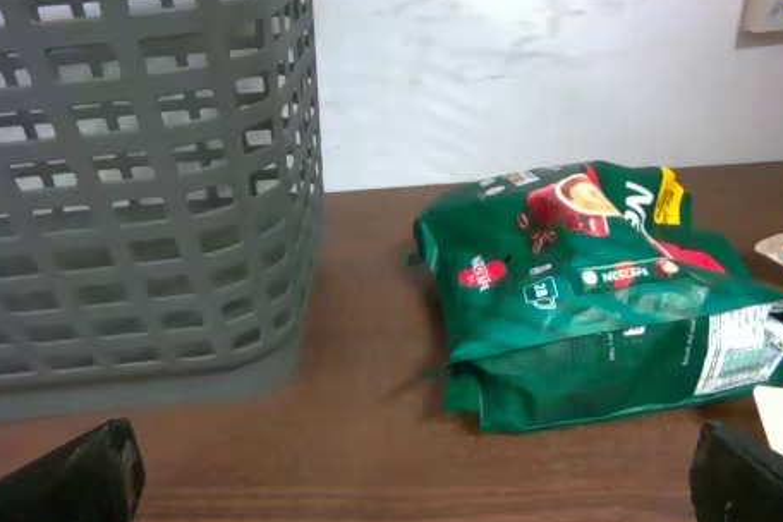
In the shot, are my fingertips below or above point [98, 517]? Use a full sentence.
The fingertips appear above point [98, 517] in the shot.
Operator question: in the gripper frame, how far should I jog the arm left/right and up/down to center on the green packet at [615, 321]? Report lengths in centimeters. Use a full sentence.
In the tool frame, pointing the fingers straight at the green packet at [615, 321] calls for a shift of 9.7 centimeters right and 7.9 centimeters down.
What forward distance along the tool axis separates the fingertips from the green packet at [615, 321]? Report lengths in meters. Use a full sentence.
The approach-axis offset between the TCP and the green packet at [615, 321] is 0.164 meters.
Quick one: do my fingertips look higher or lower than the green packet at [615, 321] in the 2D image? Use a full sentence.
The fingertips are lower in the 2D image.
